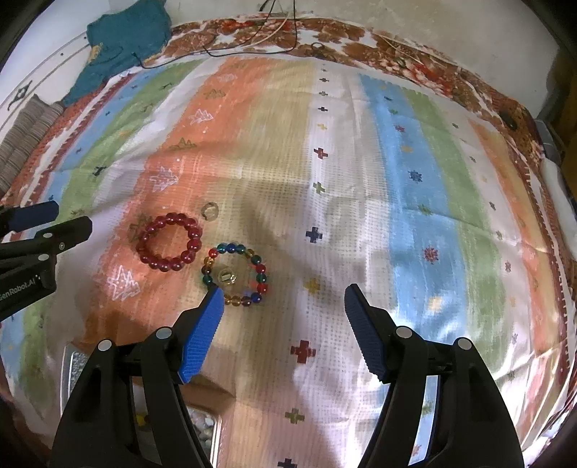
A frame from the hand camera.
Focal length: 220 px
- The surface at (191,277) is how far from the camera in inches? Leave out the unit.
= 7.6
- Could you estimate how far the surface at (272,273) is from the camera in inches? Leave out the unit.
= 7.7
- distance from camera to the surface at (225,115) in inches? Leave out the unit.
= 11.6
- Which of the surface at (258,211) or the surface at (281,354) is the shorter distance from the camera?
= surface at (281,354)
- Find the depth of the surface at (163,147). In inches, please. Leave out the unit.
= 10.3
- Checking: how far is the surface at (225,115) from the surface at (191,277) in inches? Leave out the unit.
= 9.6
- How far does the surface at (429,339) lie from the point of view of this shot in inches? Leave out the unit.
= 6.9
